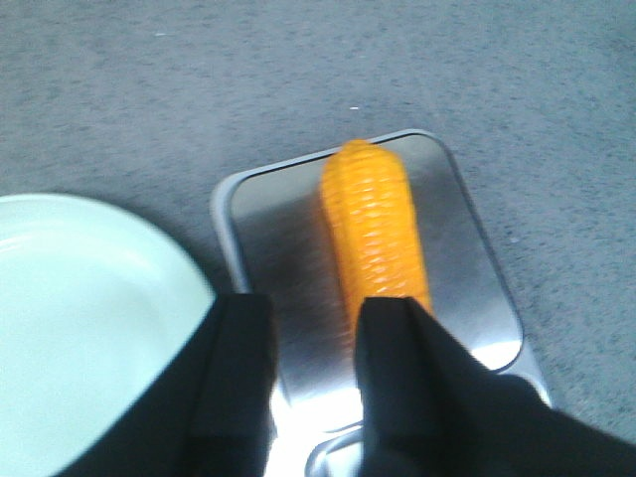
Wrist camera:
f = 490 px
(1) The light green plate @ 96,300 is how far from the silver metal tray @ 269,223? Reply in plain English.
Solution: The distance is about 10.3 cm.
